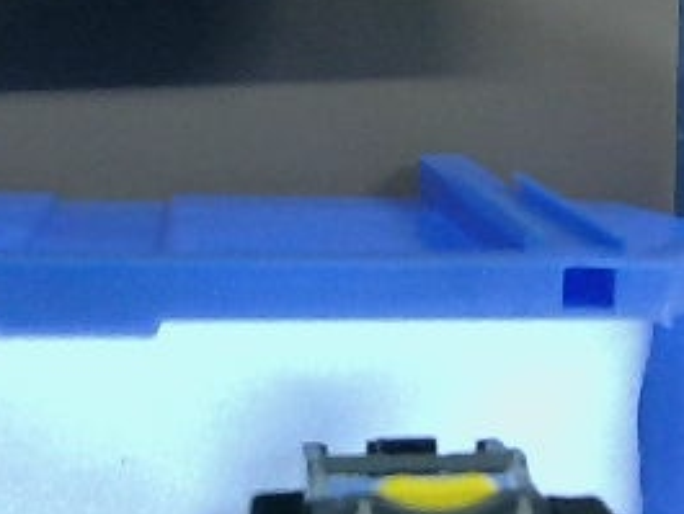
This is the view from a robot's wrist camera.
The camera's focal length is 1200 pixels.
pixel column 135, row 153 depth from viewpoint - 34.5 centimetres
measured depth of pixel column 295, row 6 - 34.1 centimetres
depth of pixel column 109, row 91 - 34.0 centimetres
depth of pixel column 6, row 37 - 33.3 centimetres
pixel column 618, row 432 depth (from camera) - 35.5 centimetres
